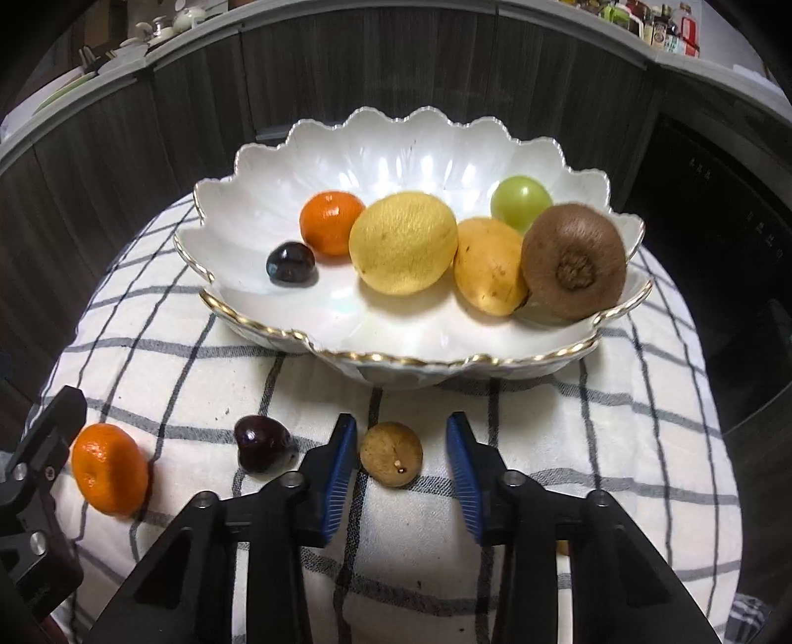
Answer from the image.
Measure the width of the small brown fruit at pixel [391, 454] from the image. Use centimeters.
2.5 centimeters
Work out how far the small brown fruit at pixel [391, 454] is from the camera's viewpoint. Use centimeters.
11.0 centimeters
